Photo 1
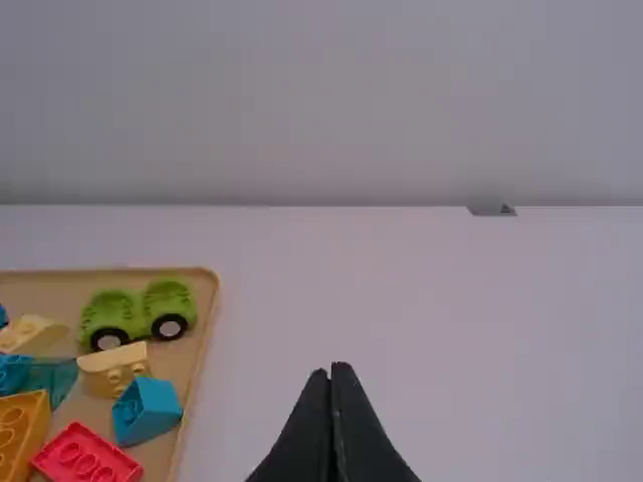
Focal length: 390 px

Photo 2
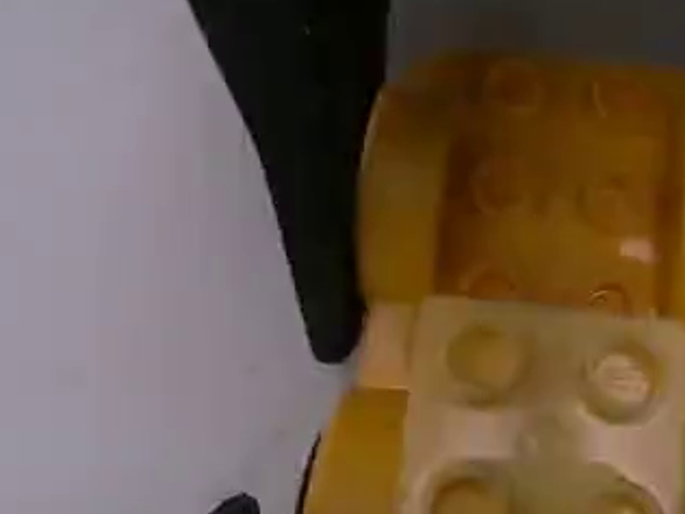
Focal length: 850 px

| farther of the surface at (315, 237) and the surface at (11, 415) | surface at (11, 415) |
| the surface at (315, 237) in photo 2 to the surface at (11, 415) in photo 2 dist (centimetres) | 7 |
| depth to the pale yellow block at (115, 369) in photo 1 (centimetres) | 28 |
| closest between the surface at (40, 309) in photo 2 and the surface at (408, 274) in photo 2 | surface at (408, 274) in photo 2 |
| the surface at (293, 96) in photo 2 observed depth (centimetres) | 10 |
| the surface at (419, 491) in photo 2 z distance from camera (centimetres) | 9 |
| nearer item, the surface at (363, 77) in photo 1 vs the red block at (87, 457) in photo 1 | red block at (87, 457) in photo 1 |
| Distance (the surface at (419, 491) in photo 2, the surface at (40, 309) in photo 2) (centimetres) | 9 |
